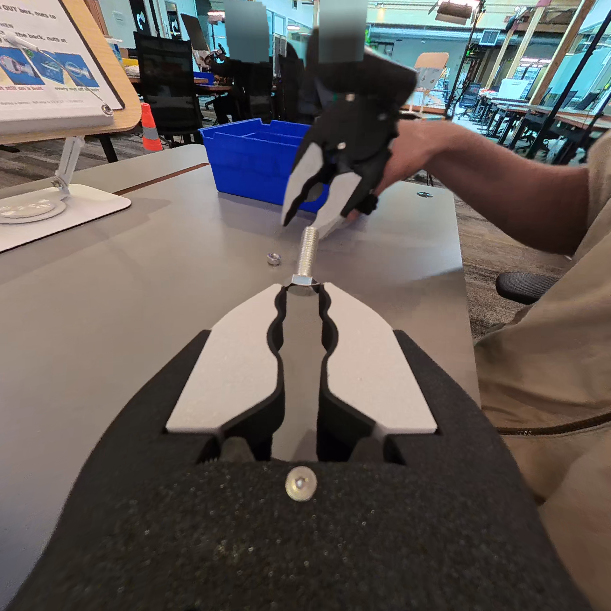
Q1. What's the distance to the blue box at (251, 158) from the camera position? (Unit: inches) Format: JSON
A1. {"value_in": 17.0}

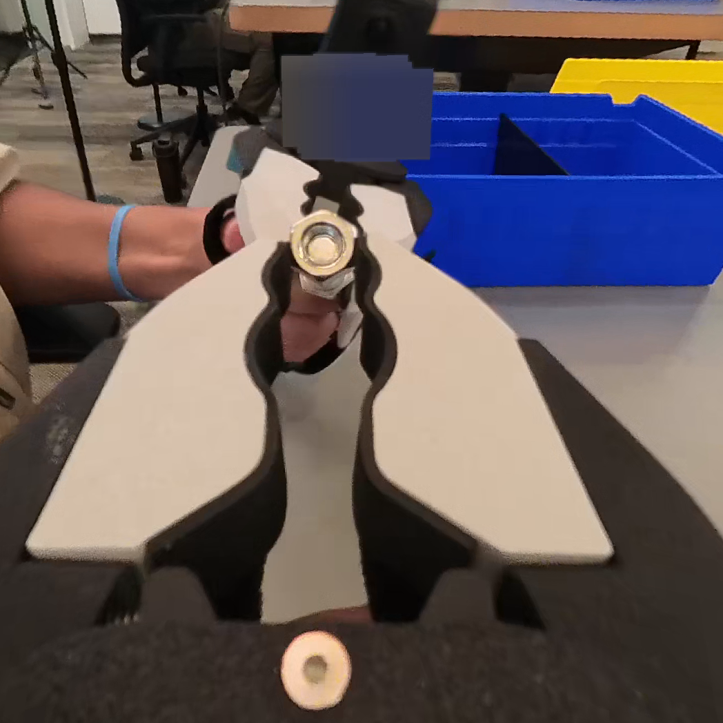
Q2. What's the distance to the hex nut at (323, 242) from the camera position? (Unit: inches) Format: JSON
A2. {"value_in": 5.5}

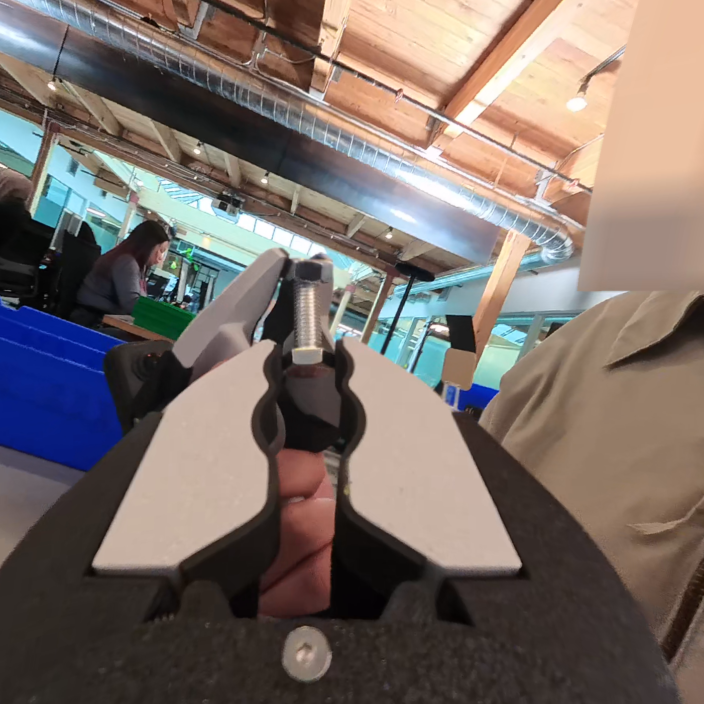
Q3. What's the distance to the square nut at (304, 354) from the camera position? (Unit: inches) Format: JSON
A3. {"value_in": 5.1}

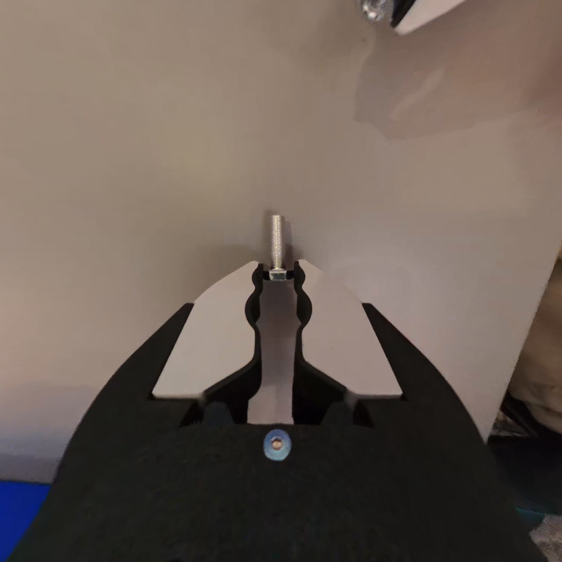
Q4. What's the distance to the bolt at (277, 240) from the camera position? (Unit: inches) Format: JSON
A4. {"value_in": 5.3}

